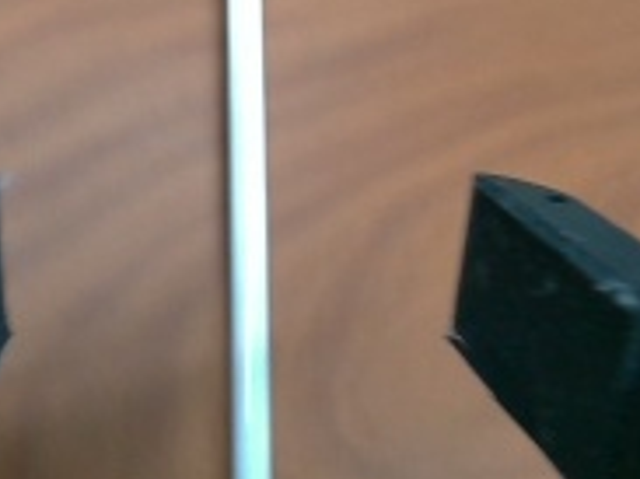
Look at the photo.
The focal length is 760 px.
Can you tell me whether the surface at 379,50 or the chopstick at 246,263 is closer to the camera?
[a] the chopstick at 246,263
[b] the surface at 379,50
a
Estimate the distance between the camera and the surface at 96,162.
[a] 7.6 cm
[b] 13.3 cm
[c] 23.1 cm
b
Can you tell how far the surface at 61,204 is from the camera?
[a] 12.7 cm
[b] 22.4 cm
a
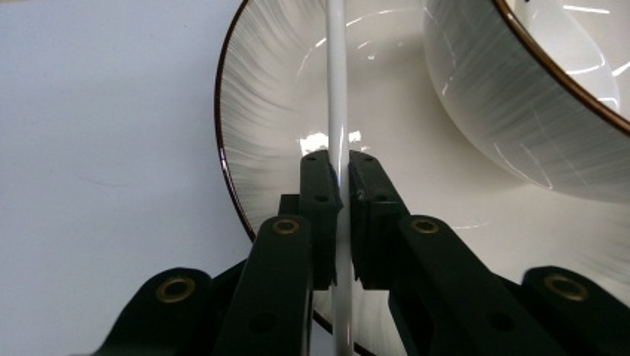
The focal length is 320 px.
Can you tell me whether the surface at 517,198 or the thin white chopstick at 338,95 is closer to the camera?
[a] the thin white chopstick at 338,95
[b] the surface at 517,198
a
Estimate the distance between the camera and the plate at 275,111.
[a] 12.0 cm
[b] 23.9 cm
a
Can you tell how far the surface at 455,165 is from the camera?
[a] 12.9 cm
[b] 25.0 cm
a
